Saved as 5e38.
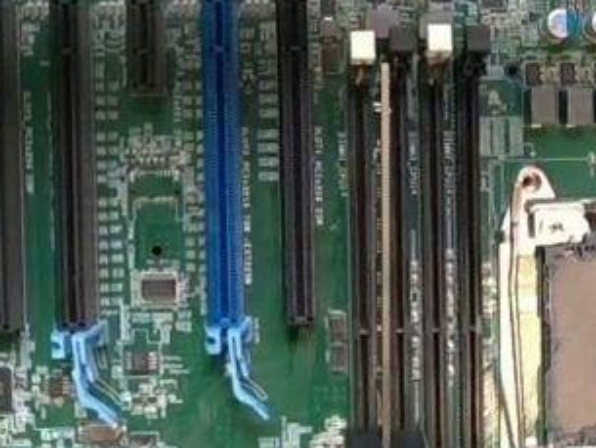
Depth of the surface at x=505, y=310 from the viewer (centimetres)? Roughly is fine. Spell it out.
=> twenty-two centimetres
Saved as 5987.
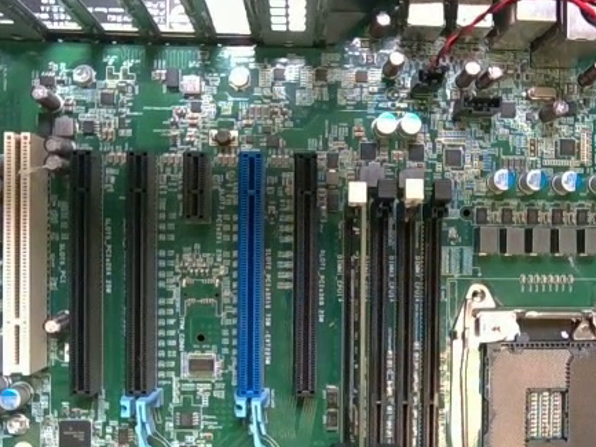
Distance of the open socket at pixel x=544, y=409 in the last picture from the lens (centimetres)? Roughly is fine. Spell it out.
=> twenty-one centimetres
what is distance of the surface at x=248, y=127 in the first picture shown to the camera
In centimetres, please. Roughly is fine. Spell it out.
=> twenty-two centimetres
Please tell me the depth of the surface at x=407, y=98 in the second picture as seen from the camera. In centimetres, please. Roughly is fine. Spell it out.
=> twenty-one centimetres
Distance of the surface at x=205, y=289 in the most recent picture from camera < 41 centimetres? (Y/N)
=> Y
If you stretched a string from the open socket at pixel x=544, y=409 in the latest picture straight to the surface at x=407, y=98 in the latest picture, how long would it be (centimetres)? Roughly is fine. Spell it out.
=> thirteen centimetres
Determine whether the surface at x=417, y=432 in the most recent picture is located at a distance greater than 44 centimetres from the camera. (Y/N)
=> N
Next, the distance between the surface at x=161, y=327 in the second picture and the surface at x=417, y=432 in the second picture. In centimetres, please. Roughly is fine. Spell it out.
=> eleven centimetres
